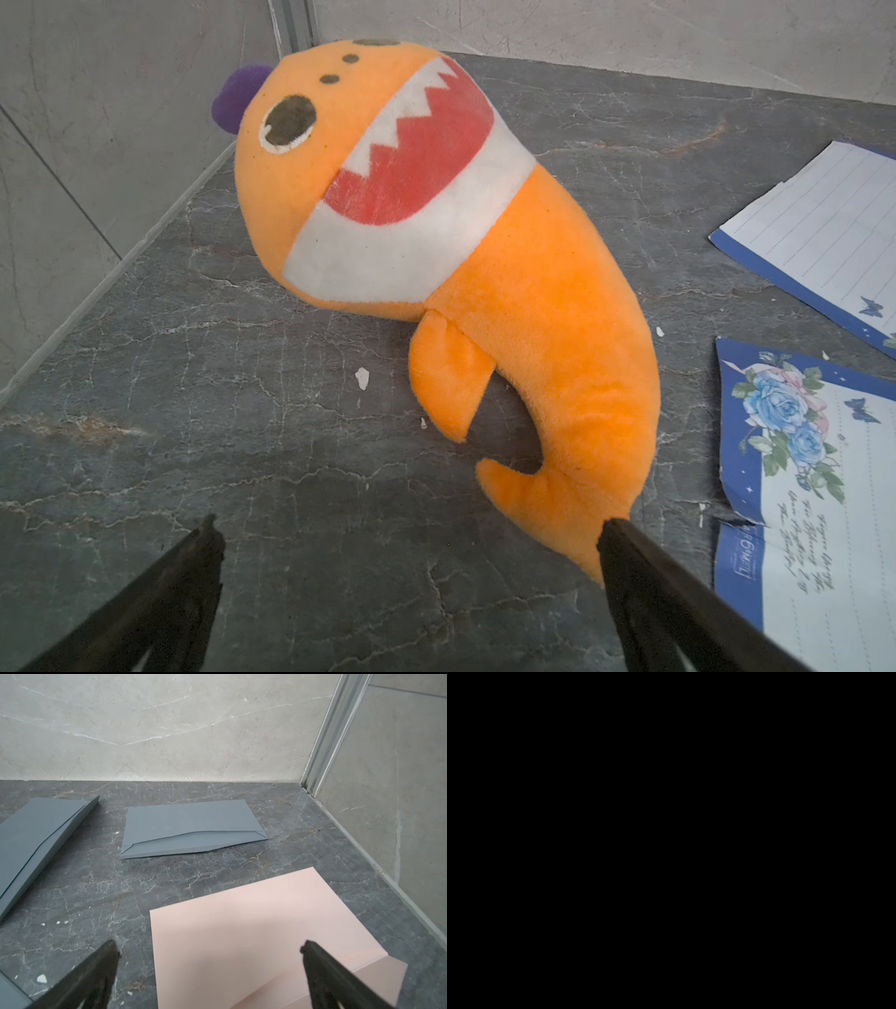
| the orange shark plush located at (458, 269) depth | 13.8 cm |
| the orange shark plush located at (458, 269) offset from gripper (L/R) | 1.7 cm to the right |
